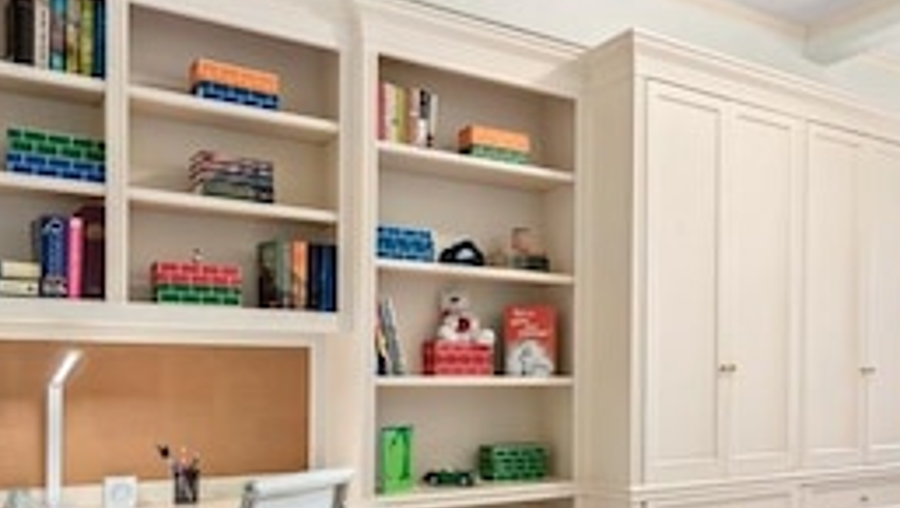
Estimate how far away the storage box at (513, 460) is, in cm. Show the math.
Opposite edges: (476, 461), (551, 461)
True size ≈ 28.6 cm
Size in pixels = 551 - 476 = 75 px
Focal length ≈ 920 px
Distance = focal length · true size / size in pixels = 920 · 28.6 / 75 = 350.8 cm
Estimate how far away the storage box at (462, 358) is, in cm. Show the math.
Opposite edges: (421, 358), (495, 358)
True size ≈ 26.4 cm
Size in pixels = 495 - 421 = 74 px
Distance = focal length · true size / size in pixels = 920 · 26.4 / 74 = 328.2 cm
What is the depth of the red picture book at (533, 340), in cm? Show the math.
Opposite edges: (529, 303), (529, 378)
True size ≈ 28.6 cm
Size in pixels = 378 - 303 = 75 px
Distance = focal length · true size / size in pixels = 920 · 28.6 / 75 = 350.8 cm
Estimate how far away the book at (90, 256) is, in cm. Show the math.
Opposite edges: (89, 202), (90, 298)
True size ≈ 26.9 cm
Size in pixels = √((90 - 89)² + (298 - 202)²) = 96 px
Distance = focal length · true size / size in pixels = 920 · 26.9 / 96 = 257.8 cm
